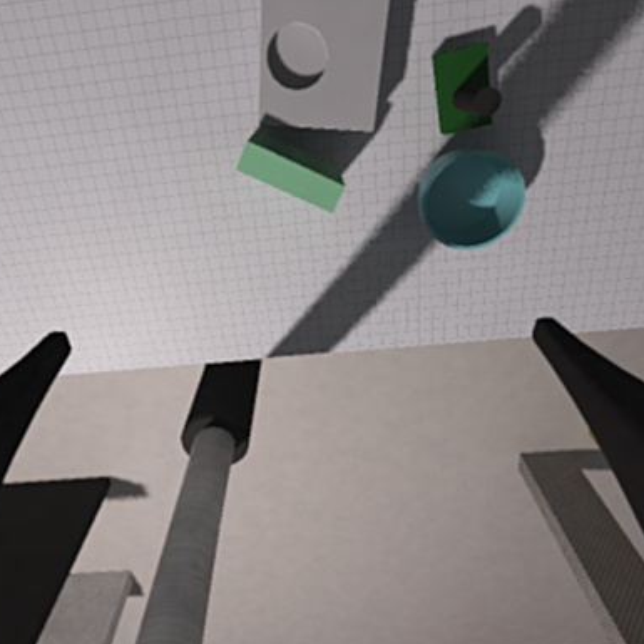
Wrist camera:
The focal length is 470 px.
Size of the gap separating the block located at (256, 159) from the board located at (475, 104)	105mm
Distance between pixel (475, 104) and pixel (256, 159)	186mm
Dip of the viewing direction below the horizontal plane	61°
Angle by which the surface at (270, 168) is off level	0°
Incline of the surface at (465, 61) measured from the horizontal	0°
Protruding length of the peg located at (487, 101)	61mm
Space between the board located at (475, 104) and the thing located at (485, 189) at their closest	17mm
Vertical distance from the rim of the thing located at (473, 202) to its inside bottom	41mm
